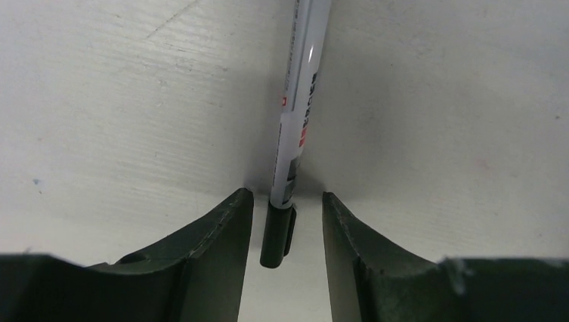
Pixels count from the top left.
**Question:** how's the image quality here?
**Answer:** a bit soft and dim, but readable

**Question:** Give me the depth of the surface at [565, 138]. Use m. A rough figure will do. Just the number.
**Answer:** 0.13

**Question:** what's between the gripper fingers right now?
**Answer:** the dark end of a marker

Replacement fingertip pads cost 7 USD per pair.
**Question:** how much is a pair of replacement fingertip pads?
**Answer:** A pair costs 7 USD.

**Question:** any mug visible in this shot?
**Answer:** no

